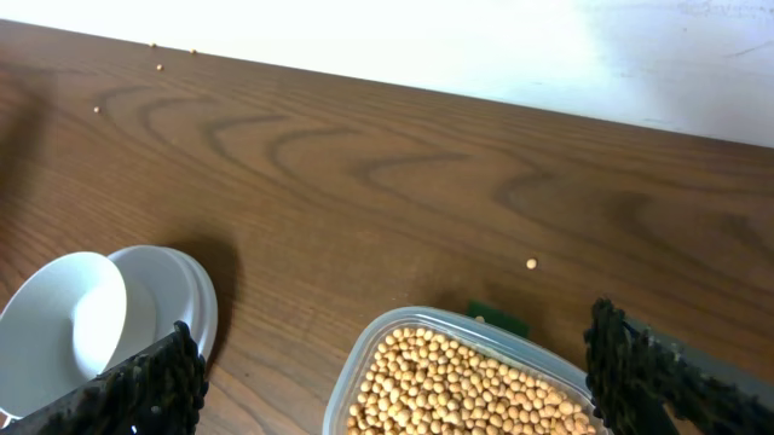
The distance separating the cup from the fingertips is 362 millimetres.
